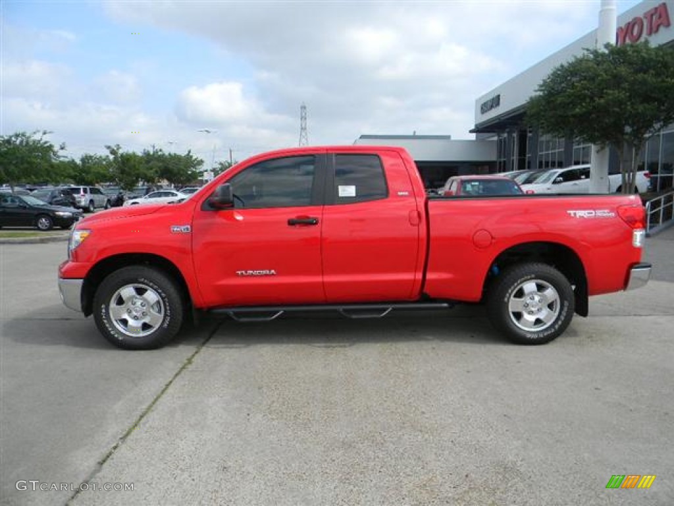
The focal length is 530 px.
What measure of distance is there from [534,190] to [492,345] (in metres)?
17.1

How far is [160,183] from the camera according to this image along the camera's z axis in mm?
76000

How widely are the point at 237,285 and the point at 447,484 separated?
2.81 m

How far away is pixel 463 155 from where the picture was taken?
5075cm

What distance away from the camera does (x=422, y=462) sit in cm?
312

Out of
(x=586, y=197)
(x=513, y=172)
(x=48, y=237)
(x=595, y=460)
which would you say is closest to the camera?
(x=595, y=460)

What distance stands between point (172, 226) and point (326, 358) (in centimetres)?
192

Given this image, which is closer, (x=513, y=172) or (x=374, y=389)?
(x=374, y=389)

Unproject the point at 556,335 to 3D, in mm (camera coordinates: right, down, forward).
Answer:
(2167, 816, 5246)

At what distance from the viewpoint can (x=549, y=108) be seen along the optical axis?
1953 cm

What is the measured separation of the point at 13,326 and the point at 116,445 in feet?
12.3

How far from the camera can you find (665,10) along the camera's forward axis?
19.9 meters

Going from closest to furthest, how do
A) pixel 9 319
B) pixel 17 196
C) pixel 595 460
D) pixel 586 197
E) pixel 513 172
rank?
pixel 595 460 → pixel 586 197 → pixel 9 319 → pixel 17 196 → pixel 513 172

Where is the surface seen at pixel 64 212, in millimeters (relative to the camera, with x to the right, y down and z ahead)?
(-10100, -1502, 19719)

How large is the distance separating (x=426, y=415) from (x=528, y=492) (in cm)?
100

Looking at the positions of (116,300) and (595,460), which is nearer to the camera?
(595,460)

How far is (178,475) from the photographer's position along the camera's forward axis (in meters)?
3.02

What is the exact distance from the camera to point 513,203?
5133mm

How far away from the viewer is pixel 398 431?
349 cm

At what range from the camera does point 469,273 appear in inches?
202

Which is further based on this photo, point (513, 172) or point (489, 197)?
point (513, 172)

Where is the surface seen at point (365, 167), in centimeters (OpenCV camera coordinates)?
(28, -84, 524)

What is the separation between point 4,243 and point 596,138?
18.8 metres
